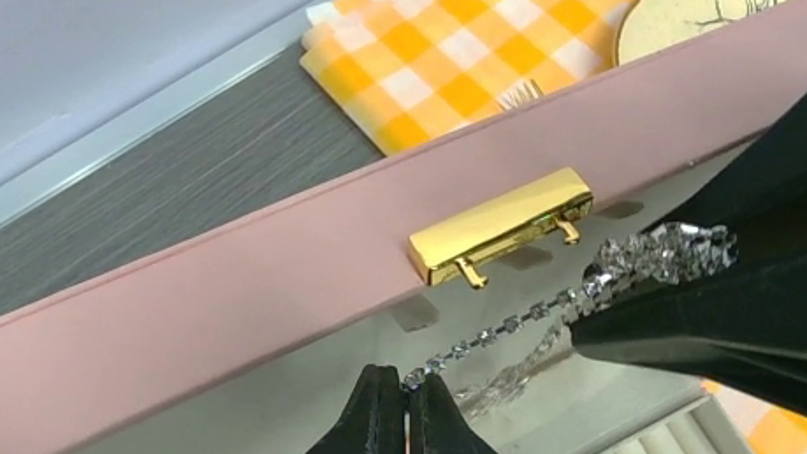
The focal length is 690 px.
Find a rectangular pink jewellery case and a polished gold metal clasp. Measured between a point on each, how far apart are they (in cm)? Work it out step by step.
Rectangular pink jewellery case: at (14, 393), depth ~ 10.2 cm
Polished gold metal clasp: at (447, 252), depth ~ 10.9 cm
Offset across the image ~ 6.8 cm
Depth offset = 10.9 - 10.2 = 0.7 cm
Straight-line distance = sqrt(offset across the image**2 + depth offset**2) = sqrt(6.8**2 + 0.7**2) = 6.8 cm
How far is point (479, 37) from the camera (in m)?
0.436
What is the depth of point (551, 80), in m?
0.428
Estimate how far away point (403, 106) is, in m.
0.408
